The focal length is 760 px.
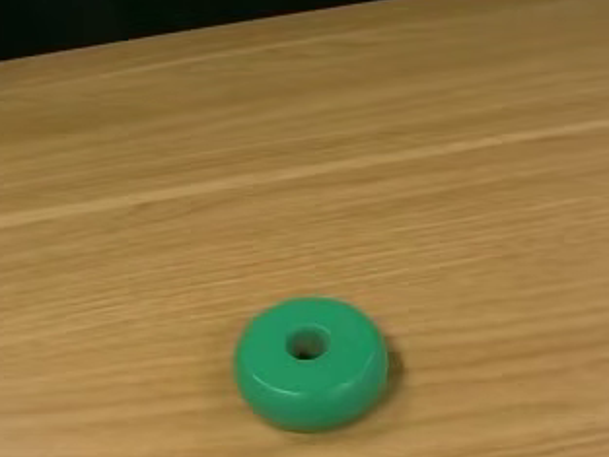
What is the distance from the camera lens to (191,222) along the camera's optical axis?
15.33 inches

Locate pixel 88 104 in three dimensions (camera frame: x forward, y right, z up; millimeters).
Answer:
(512, -149, 86)

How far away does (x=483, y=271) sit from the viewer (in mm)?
342

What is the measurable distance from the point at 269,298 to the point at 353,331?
2.38 inches

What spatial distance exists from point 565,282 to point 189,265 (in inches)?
6.66

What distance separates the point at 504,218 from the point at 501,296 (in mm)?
56

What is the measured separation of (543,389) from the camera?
0.287 meters

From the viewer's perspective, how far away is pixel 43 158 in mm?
457

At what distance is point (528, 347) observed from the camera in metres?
0.304

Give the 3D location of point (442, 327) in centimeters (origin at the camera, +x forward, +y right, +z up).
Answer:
(31.6, 5.6, -4.1)

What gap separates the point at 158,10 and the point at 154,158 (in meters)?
0.307

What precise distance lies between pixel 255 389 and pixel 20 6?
1.815 feet

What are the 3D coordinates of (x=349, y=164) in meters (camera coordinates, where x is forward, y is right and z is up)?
(0.422, 0.024, 0.035)

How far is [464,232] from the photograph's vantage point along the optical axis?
1.198ft

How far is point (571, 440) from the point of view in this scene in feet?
0.879

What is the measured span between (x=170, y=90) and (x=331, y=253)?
0.710 feet

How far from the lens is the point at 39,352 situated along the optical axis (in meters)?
0.321

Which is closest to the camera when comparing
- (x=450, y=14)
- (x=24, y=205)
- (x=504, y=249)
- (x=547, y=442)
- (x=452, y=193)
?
(x=547, y=442)

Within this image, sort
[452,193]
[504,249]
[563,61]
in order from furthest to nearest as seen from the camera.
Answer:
[563,61]
[452,193]
[504,249]

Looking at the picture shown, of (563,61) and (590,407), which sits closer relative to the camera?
(590,407)

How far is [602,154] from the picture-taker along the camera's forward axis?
0.408 meters

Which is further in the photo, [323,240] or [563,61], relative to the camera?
[563,61]

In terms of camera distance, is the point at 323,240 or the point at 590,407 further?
the point at 323,240
